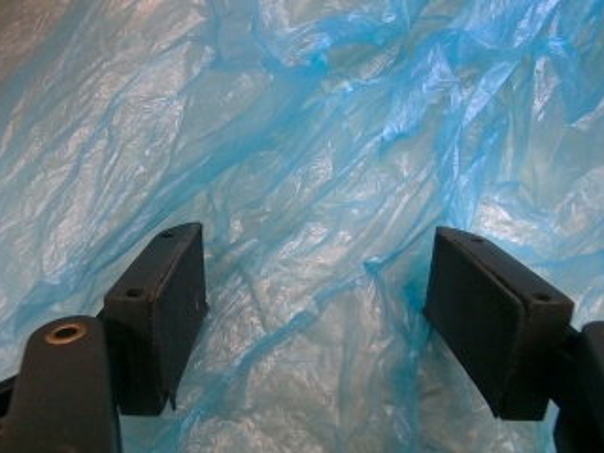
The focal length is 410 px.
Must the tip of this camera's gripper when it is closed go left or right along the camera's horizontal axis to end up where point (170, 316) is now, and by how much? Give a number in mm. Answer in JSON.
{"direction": "left", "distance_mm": 27}

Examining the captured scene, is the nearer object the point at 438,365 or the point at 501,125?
the point at 438,365

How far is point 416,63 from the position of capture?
0.483 ft

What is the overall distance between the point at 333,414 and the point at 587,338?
0.055 meters

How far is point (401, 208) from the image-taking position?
0.125 meters

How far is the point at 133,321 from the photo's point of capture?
6.4cm

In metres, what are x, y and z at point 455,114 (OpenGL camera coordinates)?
(0.052, 0.038, -0.140)

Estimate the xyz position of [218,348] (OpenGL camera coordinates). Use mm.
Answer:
(-21, -30, -101)

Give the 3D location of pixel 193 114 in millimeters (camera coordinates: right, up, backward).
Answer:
(-35, 36, -129)

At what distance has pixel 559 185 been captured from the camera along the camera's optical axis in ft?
0.435

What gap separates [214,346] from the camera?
10.1cm

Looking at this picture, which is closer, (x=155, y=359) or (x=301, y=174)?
(x=155, y=359)

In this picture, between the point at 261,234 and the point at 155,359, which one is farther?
the point at 261,234

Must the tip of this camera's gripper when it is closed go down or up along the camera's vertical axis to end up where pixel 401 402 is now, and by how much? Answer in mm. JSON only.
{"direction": "down", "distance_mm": 35}

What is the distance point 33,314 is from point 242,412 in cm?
6.0

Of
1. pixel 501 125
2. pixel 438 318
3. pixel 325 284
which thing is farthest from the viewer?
pixel 501 125

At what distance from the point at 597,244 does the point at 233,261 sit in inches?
4.19

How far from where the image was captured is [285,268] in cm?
11.3

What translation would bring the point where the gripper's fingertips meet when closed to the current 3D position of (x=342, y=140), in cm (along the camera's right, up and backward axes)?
(1.0, 3.4, -2.2)

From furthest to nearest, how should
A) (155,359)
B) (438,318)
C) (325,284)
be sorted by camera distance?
(325,284) > (438,318) > (155,359)

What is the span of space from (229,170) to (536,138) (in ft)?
0.335

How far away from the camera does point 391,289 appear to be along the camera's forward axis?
4.42 inches

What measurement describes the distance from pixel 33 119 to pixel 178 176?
0.052 m

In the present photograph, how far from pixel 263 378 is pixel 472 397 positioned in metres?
0.047

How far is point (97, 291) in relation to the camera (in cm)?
9.6

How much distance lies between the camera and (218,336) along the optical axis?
0.102m

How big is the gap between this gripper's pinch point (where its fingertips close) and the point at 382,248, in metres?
0.020
